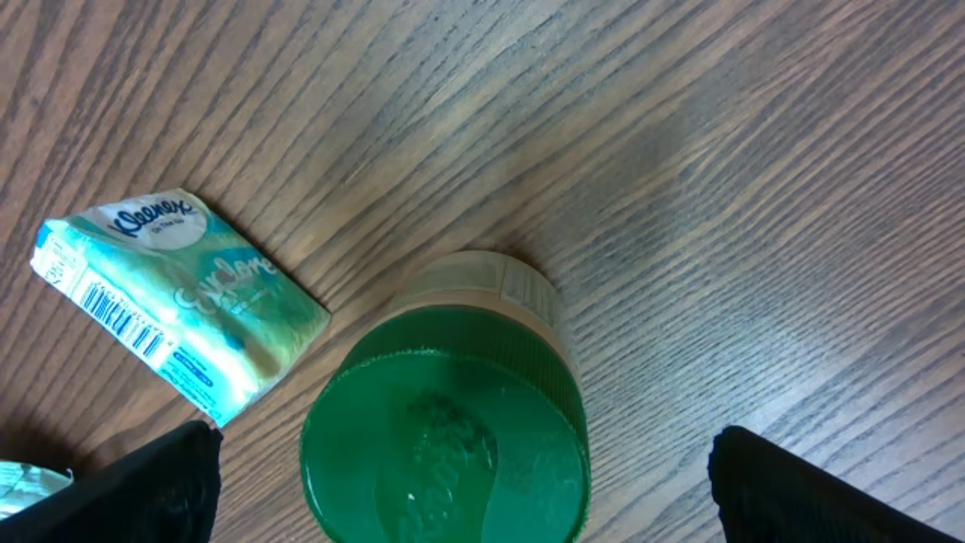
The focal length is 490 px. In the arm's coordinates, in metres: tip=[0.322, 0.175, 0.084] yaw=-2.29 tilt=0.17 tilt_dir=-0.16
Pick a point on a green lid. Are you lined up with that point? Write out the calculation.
Green lid: at (439, 444)
Where the gripper would land: (479, 433)
Gap right in the image ≈ -0.009 m
Gap up in the image ≈ -0.004 m
Image right, in the arm's axes = (cos(yaw), sin(yaw)) = (cos(-2.29), sin(-2.29)) = (-0.659, -0.752)
Image up, in the arm's axes = (-sin(yaw), cos(yaw)) = (0.752, -0.659)
Move = gap right * image right + gap up * image up = -0.009 * (-0.659, -0.752) + (-0.004) * (0.752, -0.659) = (0.003, 0.009) m
New position = tip + move = (0.322, 0.175) + (0.003, 0.009) = (0.325, 0.184) m
Distance to move = sqrt(0.003^2 + 0.009^2) = 0.009 m
Lined up (within 0.02 m)? 0.009 < 0.02, so yes
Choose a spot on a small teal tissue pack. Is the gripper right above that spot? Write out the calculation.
Small teal tissue pack: at (183, 294)
Where the gripper would land: (479, 433)
Gap right in the image ≈ -0.093 m
Gap up in the image ≈ 0.013 m
Image right, in the arm's axes = (cos(yaw), sin(yaw)) = (cos(-2.29), sin(-2.29)) = (-0.659, -0.752)
Image up, in the arm's axes = (-sin(yaw), cos(yaw)) = (0.752, -0.659)
Move = gap right * image right + gap up * image up = -0.093 * (-0.659, -0.752) + 0.013 * (0.752, -0.659) = (0.071, 0.061) m
New position = tip + move = (0.322, 0.175) + (0.071, 0.061) = (0.393, 0.236) m
Distance to move = sqrt(0.071^2 + 0.061^2) = 0.094 m
Lined up (within 0.02 m)? 0.094 >= 0.02, so no
